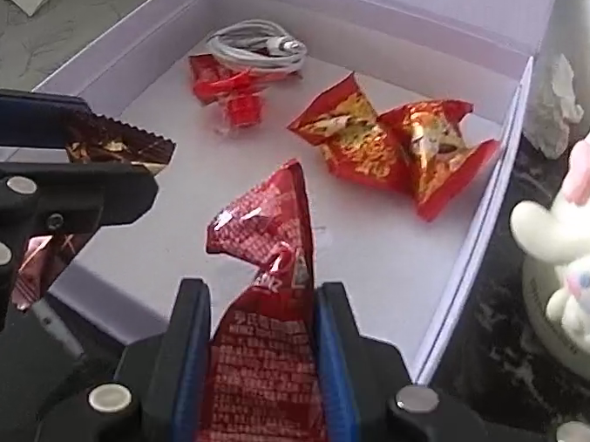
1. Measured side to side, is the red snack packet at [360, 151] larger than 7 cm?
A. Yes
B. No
B
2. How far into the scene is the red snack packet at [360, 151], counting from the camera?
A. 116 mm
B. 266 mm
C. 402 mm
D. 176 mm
B
